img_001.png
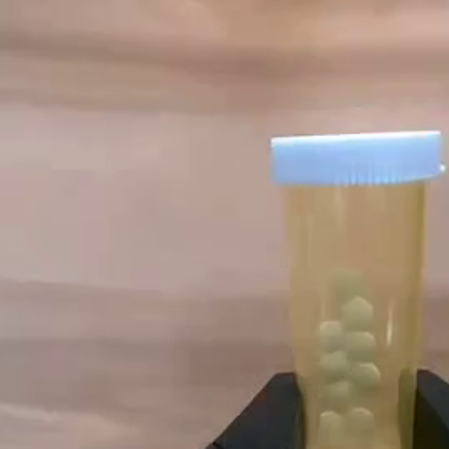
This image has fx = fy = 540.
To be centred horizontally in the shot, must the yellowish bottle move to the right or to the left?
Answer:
left
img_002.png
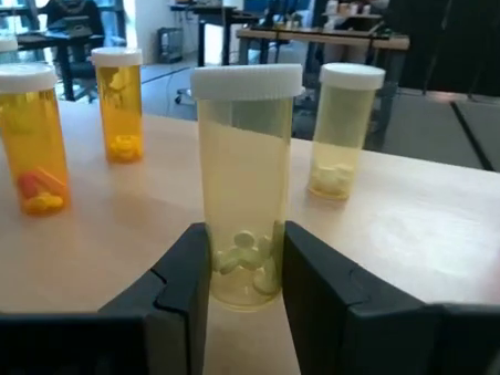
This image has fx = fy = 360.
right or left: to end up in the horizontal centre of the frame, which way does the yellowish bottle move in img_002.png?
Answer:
right
